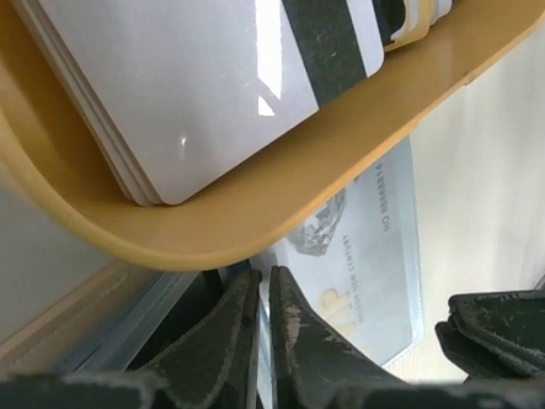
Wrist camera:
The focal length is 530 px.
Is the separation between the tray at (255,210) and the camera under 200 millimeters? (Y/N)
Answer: Y
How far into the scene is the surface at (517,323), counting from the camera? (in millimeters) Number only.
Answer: 135
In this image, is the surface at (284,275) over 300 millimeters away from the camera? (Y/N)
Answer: N
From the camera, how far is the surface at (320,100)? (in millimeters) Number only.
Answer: 105
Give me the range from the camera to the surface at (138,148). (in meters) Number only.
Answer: 0.089
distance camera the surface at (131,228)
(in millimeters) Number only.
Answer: 82
